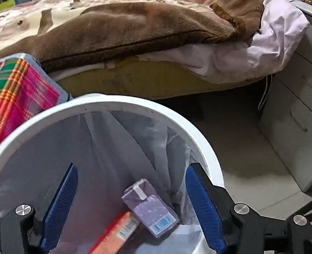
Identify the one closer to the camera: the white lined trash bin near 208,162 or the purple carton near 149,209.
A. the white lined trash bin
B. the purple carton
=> A
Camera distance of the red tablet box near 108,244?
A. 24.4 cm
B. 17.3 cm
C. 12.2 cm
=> A
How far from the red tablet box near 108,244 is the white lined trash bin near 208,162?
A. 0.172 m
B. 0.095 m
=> A
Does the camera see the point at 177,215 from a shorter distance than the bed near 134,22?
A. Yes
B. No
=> A
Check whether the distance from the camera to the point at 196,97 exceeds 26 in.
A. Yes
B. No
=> A
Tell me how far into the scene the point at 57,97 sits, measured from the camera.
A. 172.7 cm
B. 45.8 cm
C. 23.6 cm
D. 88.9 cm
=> B
